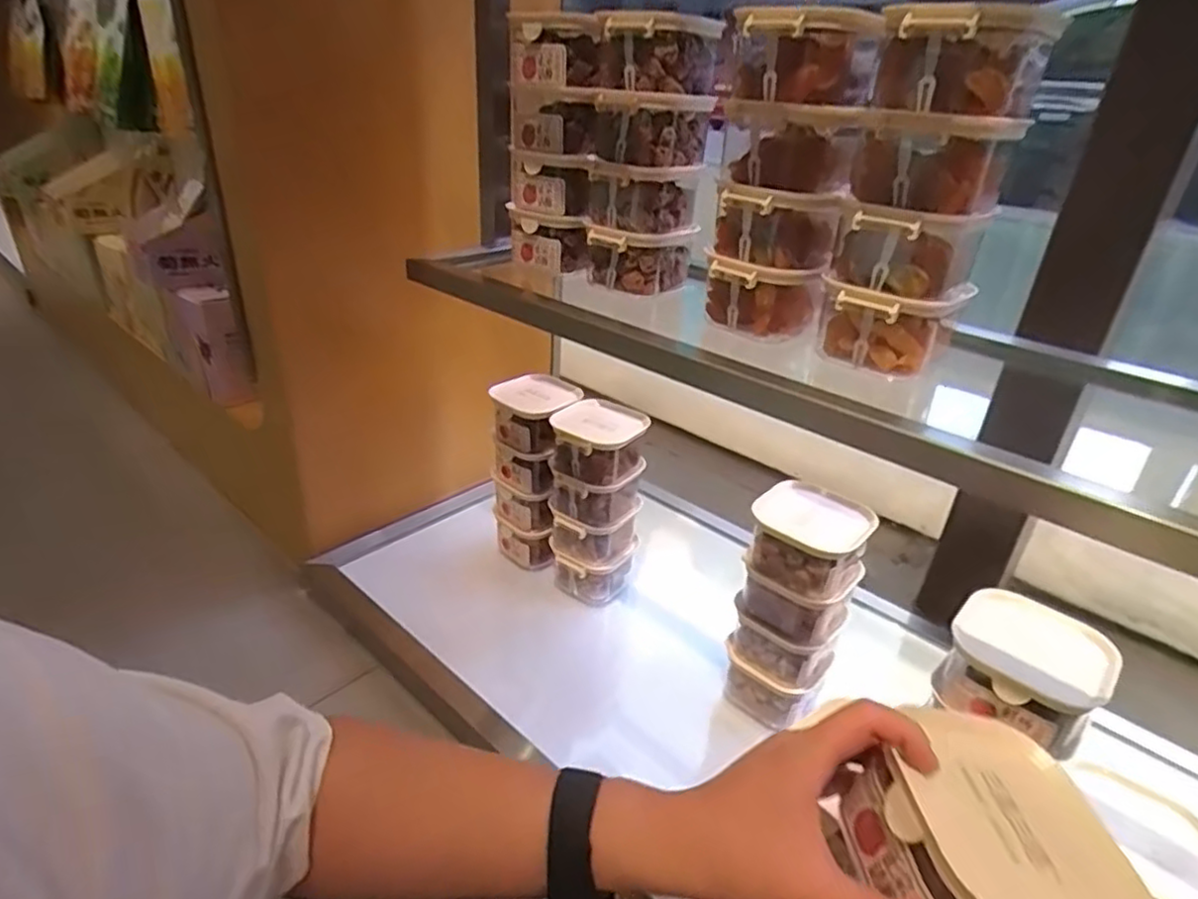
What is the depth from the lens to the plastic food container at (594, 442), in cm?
90.9
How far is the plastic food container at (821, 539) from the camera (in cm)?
73.5
